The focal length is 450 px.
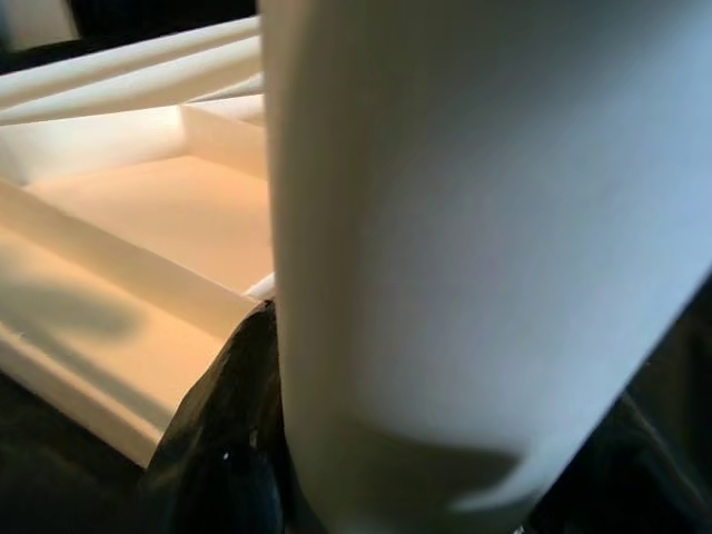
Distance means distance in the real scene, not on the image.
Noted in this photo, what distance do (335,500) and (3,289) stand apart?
7.80 inches

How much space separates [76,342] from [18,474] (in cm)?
4.9

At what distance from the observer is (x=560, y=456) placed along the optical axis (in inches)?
2.26

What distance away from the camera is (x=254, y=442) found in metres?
0.058

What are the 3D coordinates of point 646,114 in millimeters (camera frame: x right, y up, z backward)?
(29, 14, -44)

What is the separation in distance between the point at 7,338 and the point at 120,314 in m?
0.038

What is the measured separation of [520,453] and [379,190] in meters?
0.037

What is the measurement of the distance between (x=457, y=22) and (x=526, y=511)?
0.201ft

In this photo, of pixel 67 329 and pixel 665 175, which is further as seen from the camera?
pixel 67 329

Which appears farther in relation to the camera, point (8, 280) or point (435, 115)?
point (8, 280)

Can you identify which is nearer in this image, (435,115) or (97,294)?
(435,115)

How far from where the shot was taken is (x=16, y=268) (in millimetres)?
202

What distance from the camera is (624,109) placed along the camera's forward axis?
0.143 ft

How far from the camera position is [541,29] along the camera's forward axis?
1.63 inches

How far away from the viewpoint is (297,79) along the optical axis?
0.050 metres

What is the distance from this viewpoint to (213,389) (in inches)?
2.48

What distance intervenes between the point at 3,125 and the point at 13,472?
0.220 metres

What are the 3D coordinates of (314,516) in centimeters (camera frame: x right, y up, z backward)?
(-0.6, -3.7, -6.4)

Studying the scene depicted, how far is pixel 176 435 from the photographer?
0.061 m

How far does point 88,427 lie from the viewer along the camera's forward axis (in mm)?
152

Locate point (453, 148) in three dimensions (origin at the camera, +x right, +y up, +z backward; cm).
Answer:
(1.0, 1.2, -4.7)
